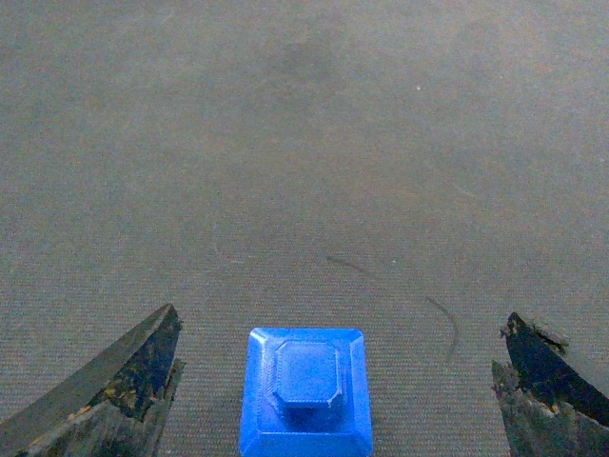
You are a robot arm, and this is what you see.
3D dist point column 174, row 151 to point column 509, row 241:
279 mm
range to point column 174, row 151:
332 mm
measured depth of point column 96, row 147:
333 mm
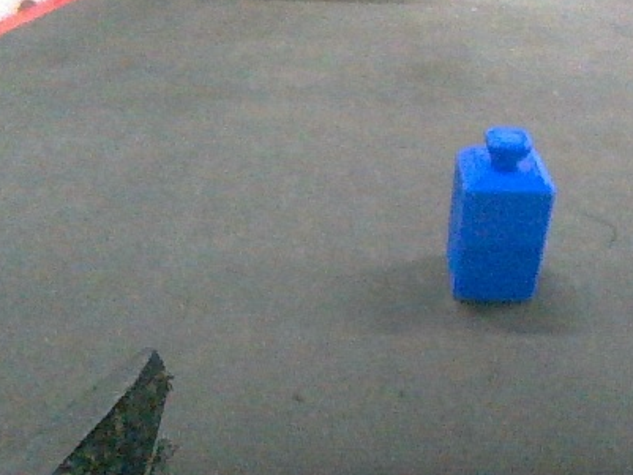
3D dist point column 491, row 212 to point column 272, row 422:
145 mm
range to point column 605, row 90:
658 mm
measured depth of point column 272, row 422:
284 mm
